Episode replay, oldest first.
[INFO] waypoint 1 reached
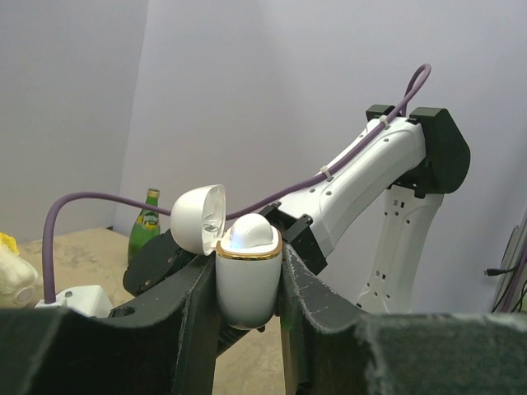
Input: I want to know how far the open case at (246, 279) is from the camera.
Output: The camera is 10.1 centimeters from the open case at (246, 279).
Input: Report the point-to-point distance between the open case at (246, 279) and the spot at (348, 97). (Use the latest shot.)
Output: roughly 72.5 centimeters
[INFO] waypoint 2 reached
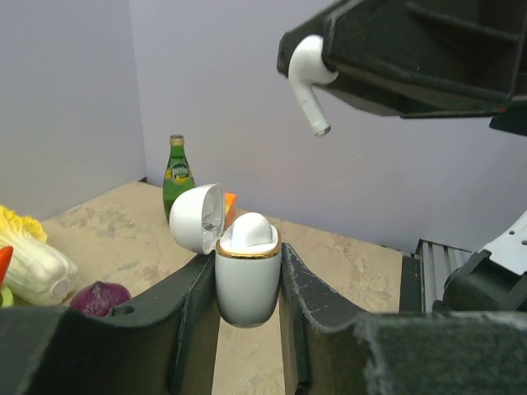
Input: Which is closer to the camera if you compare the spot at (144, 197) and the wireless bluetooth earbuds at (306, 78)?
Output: The wireless bluetooth earbuds at (306, 78) is in front.
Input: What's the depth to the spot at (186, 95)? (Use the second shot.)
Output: 76.8 centimeters.
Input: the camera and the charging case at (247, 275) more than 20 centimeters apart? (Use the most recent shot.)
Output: no
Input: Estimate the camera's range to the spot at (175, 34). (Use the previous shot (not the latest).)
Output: Maybe 87.3 centimeters.
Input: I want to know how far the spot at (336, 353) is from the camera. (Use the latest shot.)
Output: 4.1 centimeters or so.
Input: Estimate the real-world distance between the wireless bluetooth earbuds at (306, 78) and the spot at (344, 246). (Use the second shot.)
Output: ~58.8 centimeters
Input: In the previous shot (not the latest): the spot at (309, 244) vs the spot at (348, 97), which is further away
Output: The more distant is the spot at (348, 97).
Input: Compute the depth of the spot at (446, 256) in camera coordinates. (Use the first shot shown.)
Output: Somewhere near 71.3 centimeters.
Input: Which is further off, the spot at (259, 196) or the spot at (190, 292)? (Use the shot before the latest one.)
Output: The spot at (259, 196) is further away.
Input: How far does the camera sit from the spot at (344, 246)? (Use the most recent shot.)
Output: 65.7 centimeters, roughly.
